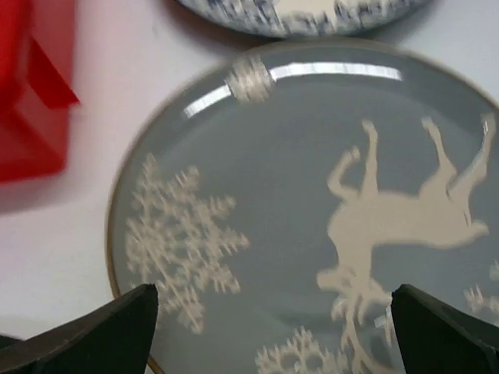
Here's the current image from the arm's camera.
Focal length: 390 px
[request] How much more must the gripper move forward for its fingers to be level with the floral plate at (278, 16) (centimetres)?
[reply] 19.4
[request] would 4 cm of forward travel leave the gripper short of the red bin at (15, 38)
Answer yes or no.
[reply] yes
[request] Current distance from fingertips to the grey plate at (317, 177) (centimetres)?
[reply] 8.2
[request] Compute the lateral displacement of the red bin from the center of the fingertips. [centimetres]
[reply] 10.8 to the left
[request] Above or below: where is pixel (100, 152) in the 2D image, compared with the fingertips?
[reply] above
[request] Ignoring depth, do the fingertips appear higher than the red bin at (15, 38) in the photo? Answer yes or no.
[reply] no
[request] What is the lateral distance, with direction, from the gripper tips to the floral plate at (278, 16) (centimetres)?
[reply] 0.2 to the right
